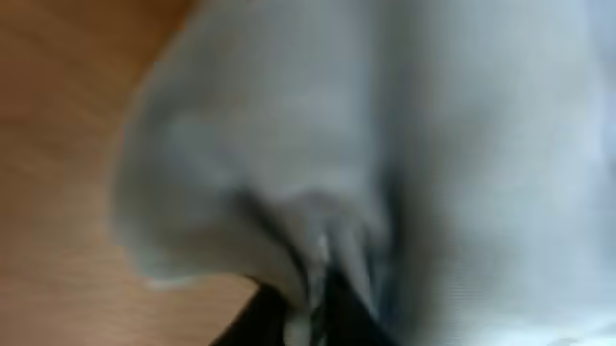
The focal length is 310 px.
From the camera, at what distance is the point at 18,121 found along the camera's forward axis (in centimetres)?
6.9

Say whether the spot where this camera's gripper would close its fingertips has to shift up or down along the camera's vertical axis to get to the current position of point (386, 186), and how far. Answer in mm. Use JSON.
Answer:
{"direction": "up", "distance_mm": 30}

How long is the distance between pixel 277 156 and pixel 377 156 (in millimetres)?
28

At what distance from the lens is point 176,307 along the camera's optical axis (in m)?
0.095

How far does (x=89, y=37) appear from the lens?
0.064 metres

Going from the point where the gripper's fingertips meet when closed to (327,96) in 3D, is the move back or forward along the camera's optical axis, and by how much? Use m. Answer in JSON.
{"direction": "back", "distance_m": 0.018}

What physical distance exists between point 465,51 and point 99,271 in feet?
0.373

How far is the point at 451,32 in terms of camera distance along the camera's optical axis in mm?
74

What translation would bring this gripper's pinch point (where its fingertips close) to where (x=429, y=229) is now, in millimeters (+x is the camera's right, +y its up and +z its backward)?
(40, 16, -4)

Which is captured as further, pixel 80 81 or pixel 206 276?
pixel 206 276

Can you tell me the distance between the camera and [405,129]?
8.5 cm

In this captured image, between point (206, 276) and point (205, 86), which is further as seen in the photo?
point (206, 276)

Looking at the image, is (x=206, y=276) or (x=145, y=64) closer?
(x=145, y=64)

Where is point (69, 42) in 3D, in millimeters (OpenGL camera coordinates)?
(-50, 27, -65)

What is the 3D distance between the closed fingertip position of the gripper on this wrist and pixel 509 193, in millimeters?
70

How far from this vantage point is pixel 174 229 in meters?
0.085

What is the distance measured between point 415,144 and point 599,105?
5.4 cm

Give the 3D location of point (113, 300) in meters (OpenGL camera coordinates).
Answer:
(-0.058, -0.037, -0.091)

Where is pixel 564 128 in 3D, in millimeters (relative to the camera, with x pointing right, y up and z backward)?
(76, 13, -91)

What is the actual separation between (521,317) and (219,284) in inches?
4.56

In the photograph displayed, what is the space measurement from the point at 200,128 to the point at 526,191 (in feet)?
0.330

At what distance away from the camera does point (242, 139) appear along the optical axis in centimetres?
7.8

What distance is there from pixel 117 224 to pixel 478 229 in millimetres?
108

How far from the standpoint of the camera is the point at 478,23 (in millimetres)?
74

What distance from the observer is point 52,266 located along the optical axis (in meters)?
0.084
